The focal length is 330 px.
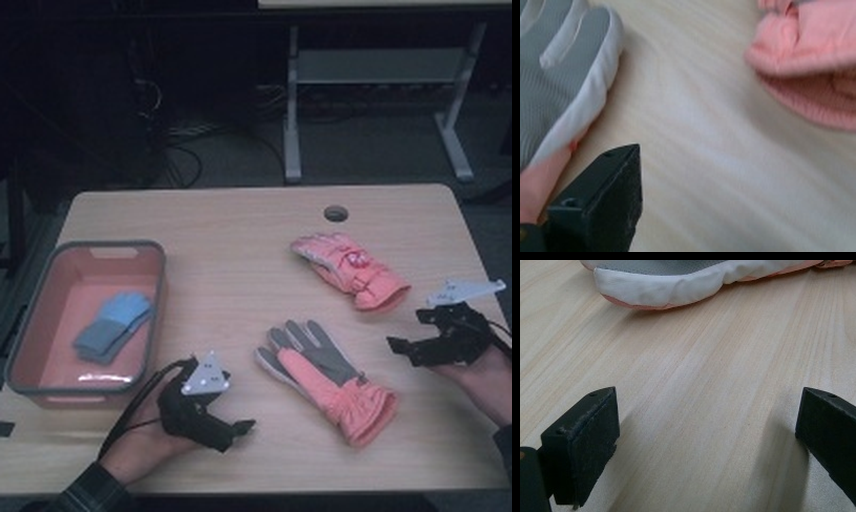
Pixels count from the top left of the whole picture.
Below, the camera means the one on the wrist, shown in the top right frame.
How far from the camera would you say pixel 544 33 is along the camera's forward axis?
0.18m

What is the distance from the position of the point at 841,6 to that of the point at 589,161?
5.57 inches

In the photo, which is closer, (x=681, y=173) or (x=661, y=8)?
(x=681, y=173)

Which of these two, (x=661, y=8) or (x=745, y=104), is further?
(x=661, y=8)

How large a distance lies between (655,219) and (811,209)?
7.3cm

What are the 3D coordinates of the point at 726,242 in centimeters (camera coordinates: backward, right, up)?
(-14.3, 1.7, -5.2)

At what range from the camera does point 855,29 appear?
131 millimetres

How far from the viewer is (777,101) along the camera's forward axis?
177mm

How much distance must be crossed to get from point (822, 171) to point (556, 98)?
0.13 m

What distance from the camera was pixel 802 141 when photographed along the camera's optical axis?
163 mm

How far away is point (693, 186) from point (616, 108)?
6.5cm

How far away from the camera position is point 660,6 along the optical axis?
0.23m

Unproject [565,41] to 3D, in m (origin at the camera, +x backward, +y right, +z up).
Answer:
(-0.180, -0.064, 0.044)

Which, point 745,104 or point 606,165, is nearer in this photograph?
point 606,165

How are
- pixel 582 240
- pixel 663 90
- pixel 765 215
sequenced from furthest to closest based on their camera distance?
pixel 663 90 → pixel 765 215 → pixel 582 240

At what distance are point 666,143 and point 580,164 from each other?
45 millimetres

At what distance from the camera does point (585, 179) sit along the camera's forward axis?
0.08 meters

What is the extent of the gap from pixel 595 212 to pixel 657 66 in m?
0.14

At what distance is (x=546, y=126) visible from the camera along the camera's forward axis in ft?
0.50

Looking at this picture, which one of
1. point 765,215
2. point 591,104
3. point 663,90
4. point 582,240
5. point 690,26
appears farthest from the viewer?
point 690,26

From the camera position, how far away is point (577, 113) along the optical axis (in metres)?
0.16

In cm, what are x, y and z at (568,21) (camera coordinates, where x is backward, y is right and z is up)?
(-18.6, -6.4, 5.6)

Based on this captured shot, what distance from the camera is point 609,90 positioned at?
0.20 meters
